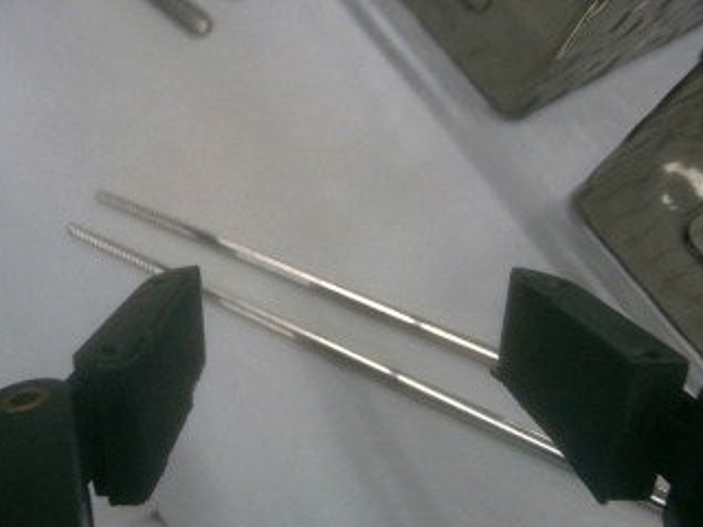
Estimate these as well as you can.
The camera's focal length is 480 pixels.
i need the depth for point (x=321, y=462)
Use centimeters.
That's 16 centimeters.

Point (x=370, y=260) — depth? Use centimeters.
Roughly 19 centimeters.

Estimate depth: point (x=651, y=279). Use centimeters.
I'd estimate 19 centimeters.

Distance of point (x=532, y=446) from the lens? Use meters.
I'd estimate 0.17 meters.

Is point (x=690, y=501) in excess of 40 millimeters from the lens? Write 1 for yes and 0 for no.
1

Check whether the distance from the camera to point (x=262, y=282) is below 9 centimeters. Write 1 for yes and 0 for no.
0

